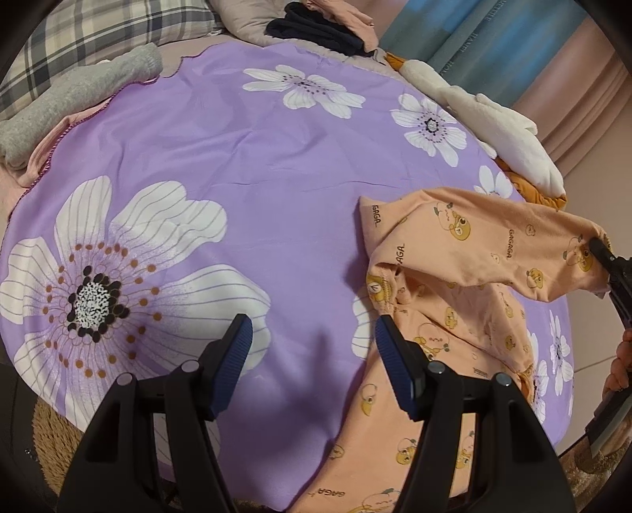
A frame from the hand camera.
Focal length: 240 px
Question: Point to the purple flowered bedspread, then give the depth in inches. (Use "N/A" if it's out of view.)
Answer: [237, 138], 9.0 inches

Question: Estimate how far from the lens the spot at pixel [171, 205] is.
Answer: 6.5 inches

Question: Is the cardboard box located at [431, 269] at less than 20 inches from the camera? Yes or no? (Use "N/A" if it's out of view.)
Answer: N/A

